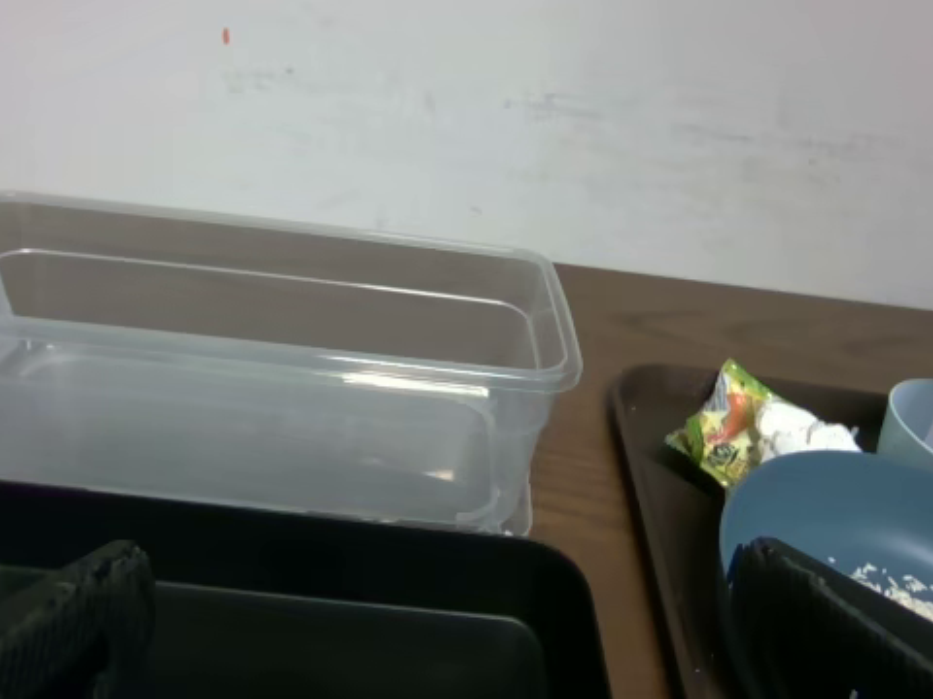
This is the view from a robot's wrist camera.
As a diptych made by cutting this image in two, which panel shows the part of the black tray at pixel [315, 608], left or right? Left
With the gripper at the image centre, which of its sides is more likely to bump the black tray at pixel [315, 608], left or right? Left
